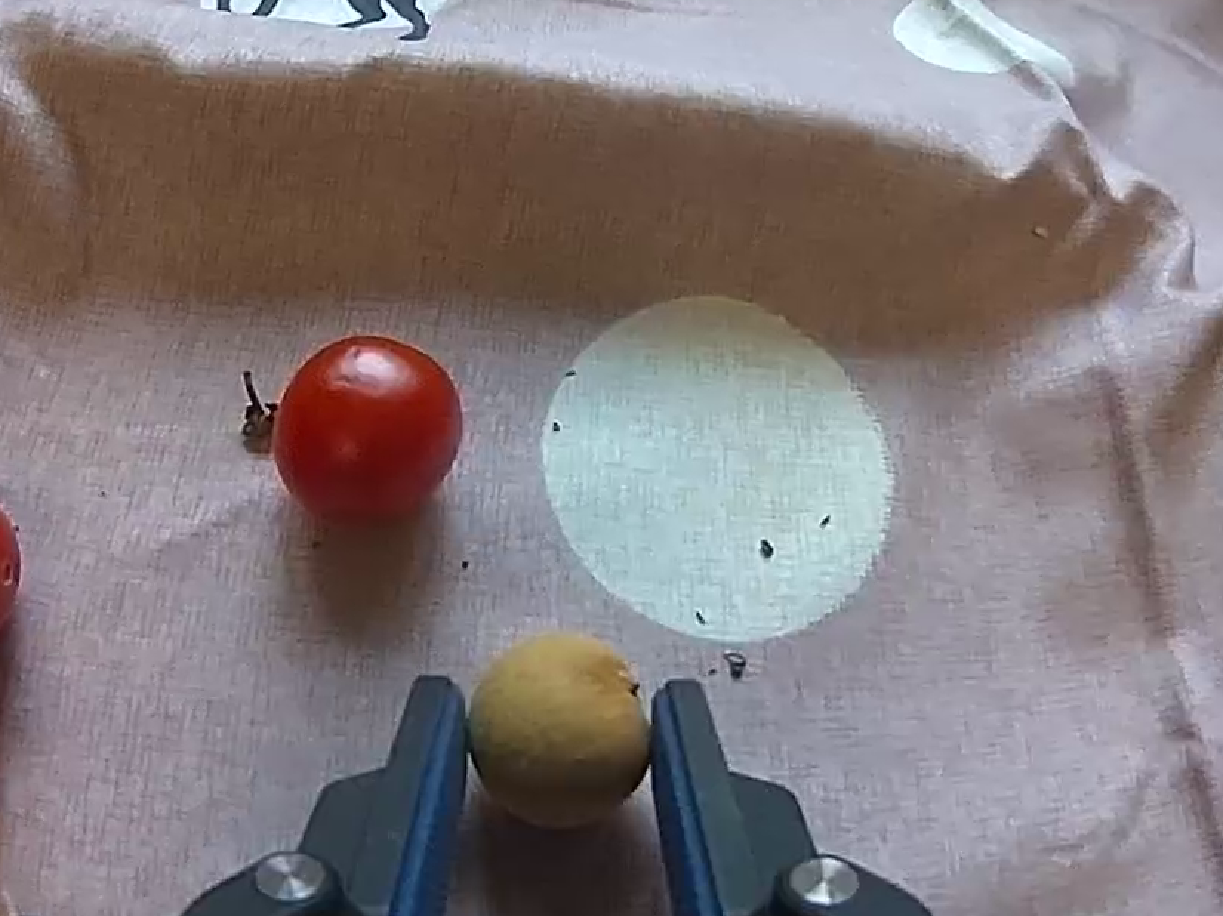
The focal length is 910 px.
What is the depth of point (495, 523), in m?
0.148
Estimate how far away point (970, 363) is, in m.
0.181
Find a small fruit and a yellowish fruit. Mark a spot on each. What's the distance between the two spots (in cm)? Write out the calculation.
Small fruit: pixel (363, 438), depth ~ 12.8 cm
Yellowish fruit: pixel (553, 718), depth ~ 11.2 cm
Difference in the image plane ~ 4.5 cm
Depth difference = 12.8 - 11.2 = 1.6 cm
Distance = sqrt(difference in the image plane**2 + depth difference**2) = sqrt(4.5**2 + 1.6**2) = 4.8 cm
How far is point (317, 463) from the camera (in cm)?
12.8
